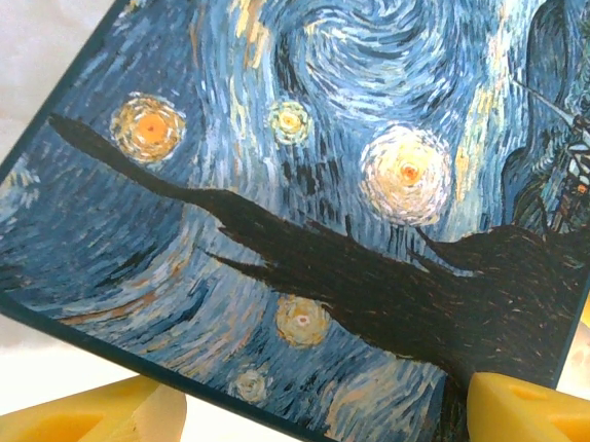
<question>From the fingertips, how would one move along the gripper's axes to arrive at the painted night-sky box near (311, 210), in mm? No need to be exact. Answer in a sentence.</question>
<answer>Seen from the gripper's frame, the fingertips reach the painted night-sky box by moving 3 mm to the left, 41 mm up and 10 mm forward.</answer>
